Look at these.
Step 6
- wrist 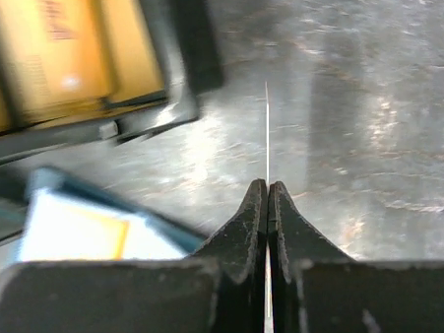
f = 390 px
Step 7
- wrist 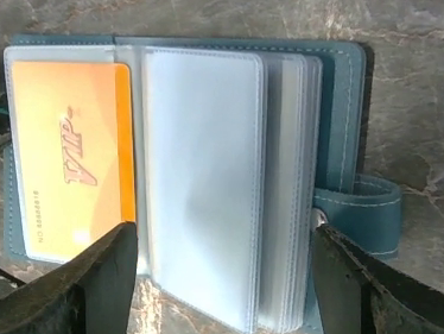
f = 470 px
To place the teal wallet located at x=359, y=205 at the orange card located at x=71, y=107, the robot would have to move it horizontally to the left in the image.
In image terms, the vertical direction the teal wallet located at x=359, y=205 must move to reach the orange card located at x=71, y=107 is up.
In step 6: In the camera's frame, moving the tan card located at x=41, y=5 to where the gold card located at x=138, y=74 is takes 5.4 centimetres right, 3.9 centimetres down and 0.7 centimetres forward.
